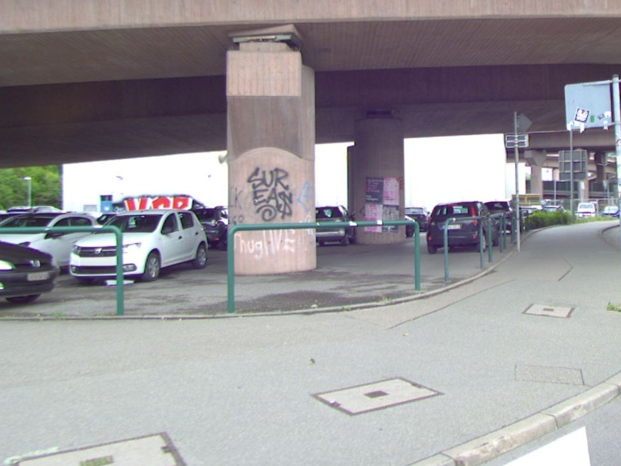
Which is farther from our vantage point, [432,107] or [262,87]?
[432,107]

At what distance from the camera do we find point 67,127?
25795 millimetres

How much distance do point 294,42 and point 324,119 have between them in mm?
13187

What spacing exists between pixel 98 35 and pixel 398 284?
8.13 m

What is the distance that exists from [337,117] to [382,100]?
2892mm

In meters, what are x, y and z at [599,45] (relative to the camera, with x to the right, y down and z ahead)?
(7.51, -4.68, 15.78)

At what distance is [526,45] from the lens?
15.5 meters

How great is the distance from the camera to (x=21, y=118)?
985 inches

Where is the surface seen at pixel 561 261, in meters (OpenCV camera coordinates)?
(5.52, 0.62, 13.78)

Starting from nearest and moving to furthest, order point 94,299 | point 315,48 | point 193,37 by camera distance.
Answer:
1. point 94,299
2. point 193,37
3. point 315,48

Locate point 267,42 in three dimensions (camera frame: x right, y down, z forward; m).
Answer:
(-0.86, -3.76, 13.22)

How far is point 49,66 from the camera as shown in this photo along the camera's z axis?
52.0 feet

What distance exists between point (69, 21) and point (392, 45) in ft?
22.6

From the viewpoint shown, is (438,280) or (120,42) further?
(120,42)

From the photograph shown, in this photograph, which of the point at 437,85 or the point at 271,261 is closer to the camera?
the point at 271,261

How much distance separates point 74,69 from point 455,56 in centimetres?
937

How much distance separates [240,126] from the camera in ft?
45.1

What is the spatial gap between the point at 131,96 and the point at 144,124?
62.3 inches

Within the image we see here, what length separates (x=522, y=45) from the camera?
15.5 metres

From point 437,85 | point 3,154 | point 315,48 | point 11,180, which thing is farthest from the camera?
point 11,180

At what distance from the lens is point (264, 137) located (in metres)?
13.9

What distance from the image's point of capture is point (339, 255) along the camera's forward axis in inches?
768

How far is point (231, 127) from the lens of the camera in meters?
13.9
